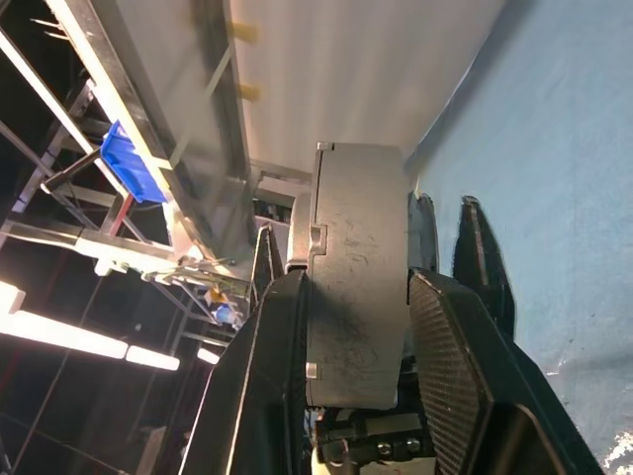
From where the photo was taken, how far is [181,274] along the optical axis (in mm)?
1058

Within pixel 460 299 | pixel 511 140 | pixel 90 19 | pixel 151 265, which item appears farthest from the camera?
pixel 151 265

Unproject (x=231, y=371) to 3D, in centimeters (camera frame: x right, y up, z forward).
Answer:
(-1.3, -2.3, 6.6)

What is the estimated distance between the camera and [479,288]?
4.87 inches

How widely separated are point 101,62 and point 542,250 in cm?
50.2

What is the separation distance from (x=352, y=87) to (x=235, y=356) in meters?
0.89

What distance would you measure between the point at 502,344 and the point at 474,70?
2.611 feet

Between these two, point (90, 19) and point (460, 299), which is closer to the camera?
point (460, 299)

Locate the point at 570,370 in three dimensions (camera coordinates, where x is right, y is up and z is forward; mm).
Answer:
(198, -102, 298)

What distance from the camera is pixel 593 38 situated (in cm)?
37.3

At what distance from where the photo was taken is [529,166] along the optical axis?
0.44m

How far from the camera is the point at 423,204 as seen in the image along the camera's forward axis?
0.12m

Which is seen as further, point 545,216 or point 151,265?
point 151,265

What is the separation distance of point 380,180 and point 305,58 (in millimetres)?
775

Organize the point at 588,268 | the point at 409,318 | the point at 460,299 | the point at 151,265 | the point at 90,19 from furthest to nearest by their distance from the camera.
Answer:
the point at 151,265, the point at 90,19, the point at 588,268, the point at 409,318, the point at 460,299

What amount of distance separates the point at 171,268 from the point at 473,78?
0.84 meters

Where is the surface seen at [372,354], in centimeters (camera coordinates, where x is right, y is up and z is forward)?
(1.6, -3.0, 10.1)

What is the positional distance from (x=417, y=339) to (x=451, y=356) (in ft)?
0.07

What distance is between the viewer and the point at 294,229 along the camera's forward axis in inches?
4.41

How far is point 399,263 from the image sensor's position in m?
0.10

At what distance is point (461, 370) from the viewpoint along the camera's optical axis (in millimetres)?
67

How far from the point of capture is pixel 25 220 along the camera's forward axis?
975 mm

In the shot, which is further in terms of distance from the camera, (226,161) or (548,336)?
(226,161)
